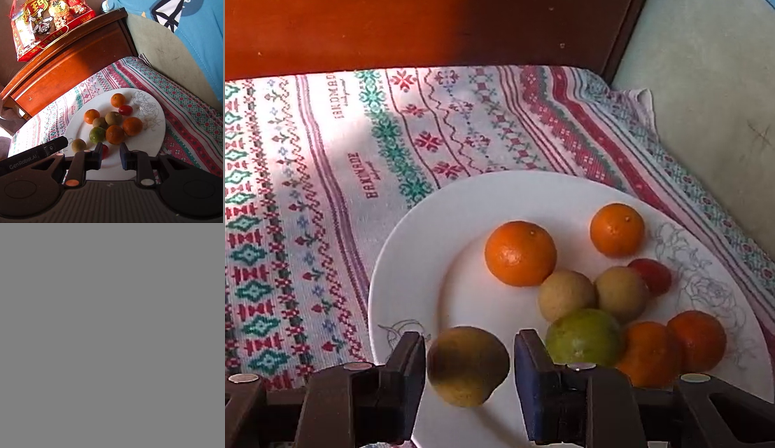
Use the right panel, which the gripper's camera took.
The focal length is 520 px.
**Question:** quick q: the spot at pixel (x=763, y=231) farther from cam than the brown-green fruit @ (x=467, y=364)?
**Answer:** yes

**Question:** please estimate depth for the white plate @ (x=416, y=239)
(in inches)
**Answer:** It's about 9.6 inches away.

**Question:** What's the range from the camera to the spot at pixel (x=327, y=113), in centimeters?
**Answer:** Roughly 30.6 centimeters from the viewpoint.

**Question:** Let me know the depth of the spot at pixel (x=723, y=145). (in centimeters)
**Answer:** It's about 36.2 centimeters away.

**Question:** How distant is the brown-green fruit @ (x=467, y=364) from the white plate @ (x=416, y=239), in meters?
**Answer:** 0.108 meters or so.

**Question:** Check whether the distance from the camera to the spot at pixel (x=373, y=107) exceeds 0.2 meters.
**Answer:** yes

